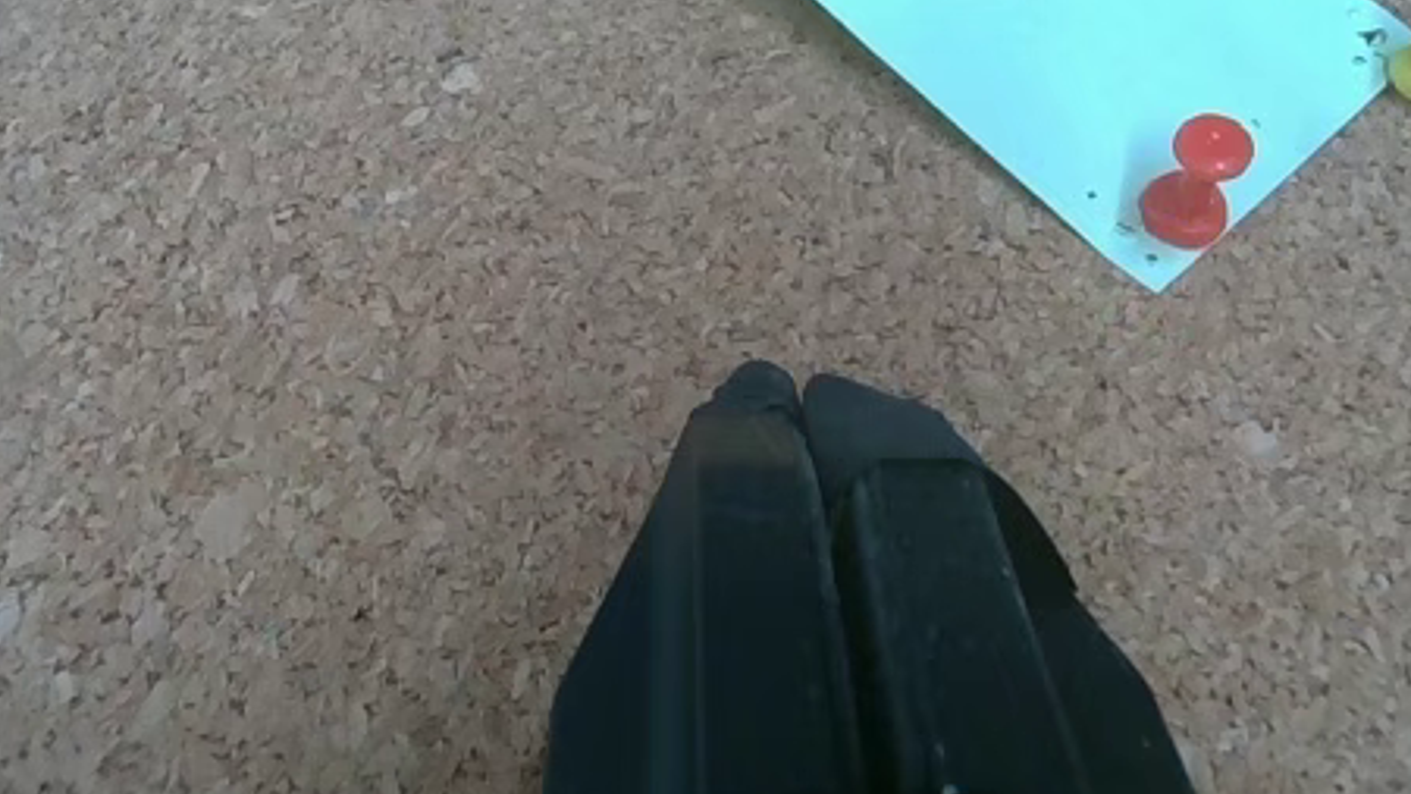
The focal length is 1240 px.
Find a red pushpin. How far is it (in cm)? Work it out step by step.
Pixel: (1183, 211)
Edges: (1167, 242), (1229, 119)
Span in pixels = sqrt((1229 - 1167)^2 + (242 - 119)^2) = 138 px
Physical span ≈ 1.3 cm
Distance from the camera = focal length * physical span / span in pixels = 1240 * 1.3 / 138 = 11.7 cm
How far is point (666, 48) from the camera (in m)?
0.134
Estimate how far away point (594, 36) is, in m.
0.135
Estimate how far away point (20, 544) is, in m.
0.100
